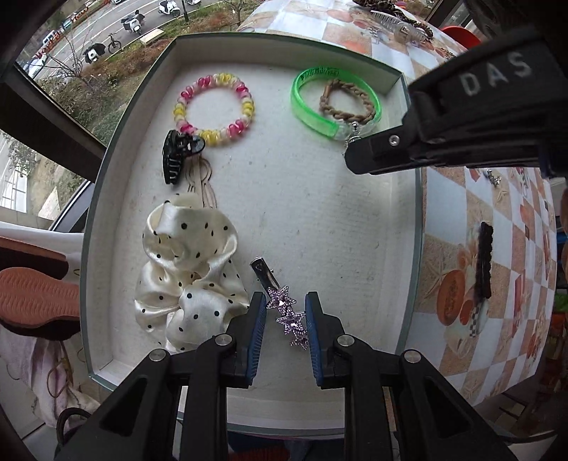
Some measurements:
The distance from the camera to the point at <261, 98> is 0.15 meters.
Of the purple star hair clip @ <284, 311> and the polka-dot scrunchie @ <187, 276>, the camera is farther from the purple star hair clip.
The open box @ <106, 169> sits 0.10 meters from the camera.
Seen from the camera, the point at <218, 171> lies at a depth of 0.14 meters.
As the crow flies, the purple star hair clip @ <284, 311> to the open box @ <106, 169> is 0.15 meters.
